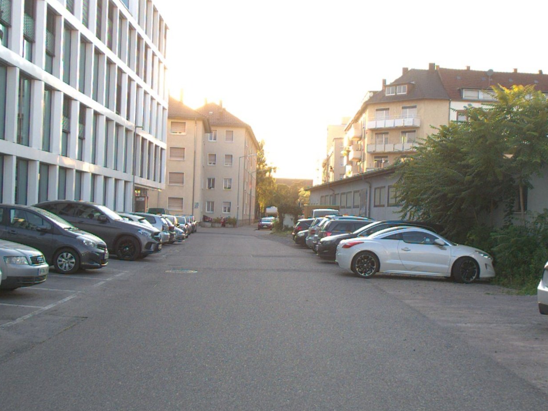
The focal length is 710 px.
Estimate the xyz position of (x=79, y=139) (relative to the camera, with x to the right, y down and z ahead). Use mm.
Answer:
(-10742, -3447, 39812)

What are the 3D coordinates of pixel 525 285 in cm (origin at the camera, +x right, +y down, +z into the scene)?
(597, 180, 1677)

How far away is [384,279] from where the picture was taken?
17726 mm

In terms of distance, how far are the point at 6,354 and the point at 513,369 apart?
5379 millimetres

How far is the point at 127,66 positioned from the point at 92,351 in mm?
42153

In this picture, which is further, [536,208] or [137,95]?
[137,95]

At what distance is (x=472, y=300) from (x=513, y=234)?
20.7 ft

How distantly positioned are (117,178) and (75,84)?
451 inches

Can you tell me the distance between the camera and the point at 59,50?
34522 mm

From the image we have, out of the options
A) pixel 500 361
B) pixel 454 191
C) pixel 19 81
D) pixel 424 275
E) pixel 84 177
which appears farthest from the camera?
pixel 84 177

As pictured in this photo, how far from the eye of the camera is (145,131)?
5497 centimetres

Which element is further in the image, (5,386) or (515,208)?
(515,208)

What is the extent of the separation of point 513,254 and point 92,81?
27910 millimetres

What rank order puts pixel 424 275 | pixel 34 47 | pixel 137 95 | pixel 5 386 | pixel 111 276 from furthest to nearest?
1. pixel 137 95
2. pixel 34 47
3. pixel 424 275
4. pixel 111 276
5. pixel 5 386

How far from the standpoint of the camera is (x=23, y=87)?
30.8m

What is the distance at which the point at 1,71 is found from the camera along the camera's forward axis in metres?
29.2

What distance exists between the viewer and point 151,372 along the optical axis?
272 inches

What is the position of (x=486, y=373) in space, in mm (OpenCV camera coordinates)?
(2087, 1572, 6929)

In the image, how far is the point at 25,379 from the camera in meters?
6.60

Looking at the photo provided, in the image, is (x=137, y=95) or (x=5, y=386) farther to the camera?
(x=137, y=95)

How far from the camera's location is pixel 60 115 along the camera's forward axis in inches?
1366

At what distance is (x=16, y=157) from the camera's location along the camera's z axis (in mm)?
29188

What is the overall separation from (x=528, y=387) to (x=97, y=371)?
4.06 m
